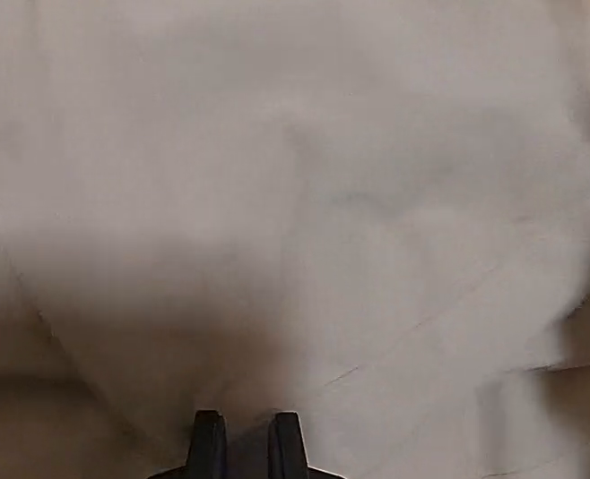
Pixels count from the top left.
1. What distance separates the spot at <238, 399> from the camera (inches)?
4.9
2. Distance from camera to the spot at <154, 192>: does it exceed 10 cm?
Yes.
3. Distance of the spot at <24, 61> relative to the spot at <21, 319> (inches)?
2.5
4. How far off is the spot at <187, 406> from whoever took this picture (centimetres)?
12.3
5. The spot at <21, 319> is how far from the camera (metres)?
0.118
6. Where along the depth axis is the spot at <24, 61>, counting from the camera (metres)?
0.117
